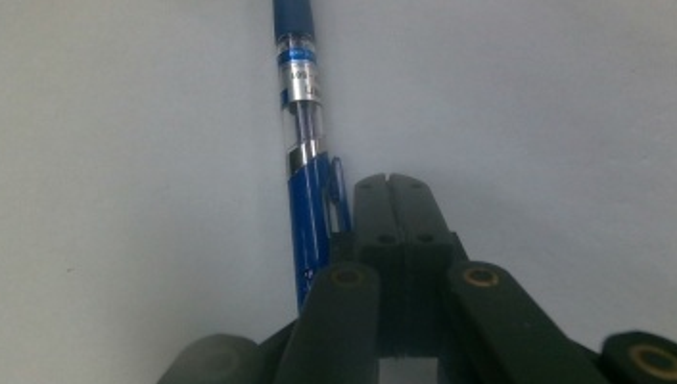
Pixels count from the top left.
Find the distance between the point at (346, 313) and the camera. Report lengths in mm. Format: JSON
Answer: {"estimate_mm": 60}
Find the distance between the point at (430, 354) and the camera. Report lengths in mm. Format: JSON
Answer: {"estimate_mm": 77}
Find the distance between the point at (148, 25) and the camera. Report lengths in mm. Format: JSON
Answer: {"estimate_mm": 139}
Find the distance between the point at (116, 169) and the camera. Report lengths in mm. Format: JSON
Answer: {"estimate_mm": 128}
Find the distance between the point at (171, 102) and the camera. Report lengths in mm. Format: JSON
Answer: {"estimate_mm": 131}
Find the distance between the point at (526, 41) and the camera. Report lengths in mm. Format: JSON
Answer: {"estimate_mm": 120}
